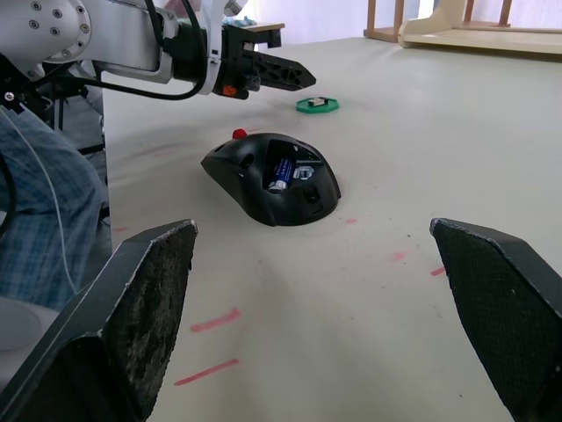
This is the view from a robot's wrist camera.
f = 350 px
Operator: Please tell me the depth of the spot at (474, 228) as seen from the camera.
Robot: Looks like 8.6 centimeters.
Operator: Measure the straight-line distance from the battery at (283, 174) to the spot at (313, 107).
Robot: I get 18.4 centimeters.
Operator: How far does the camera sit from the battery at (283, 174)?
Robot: 20.1 centimeters from the camera.
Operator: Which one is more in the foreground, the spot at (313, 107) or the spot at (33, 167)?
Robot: Pretty sure it's the spot at (313, 107).
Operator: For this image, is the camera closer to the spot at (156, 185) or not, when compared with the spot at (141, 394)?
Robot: No
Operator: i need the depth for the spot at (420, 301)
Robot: Estimated at 13.3 centimeters.
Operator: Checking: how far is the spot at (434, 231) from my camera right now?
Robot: It's 10.3 centimeters away.
